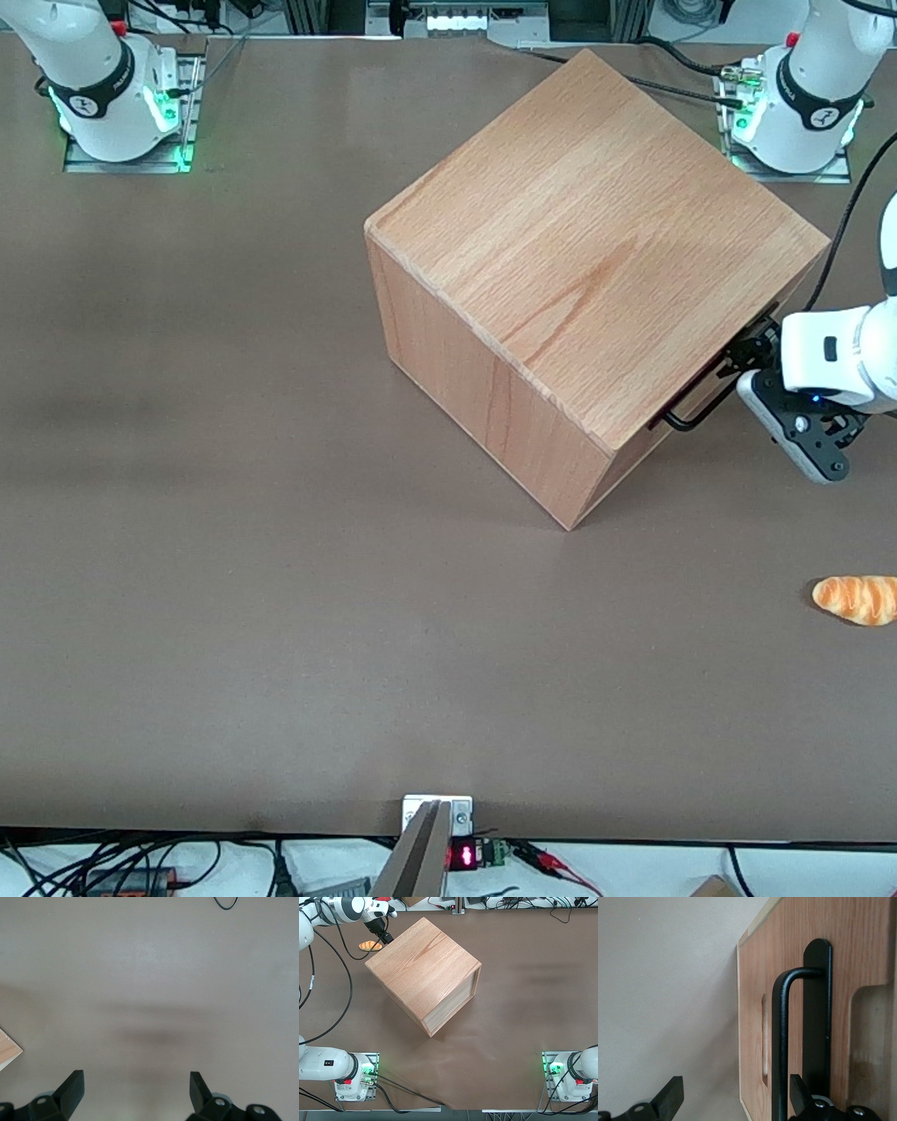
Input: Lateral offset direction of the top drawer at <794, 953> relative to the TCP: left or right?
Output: right
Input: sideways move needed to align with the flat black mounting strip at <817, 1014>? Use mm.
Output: 60 to the right
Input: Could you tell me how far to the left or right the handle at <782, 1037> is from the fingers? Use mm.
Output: 33 to the right
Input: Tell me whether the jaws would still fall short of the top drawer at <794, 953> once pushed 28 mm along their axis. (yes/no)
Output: No.
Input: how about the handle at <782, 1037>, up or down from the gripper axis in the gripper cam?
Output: up
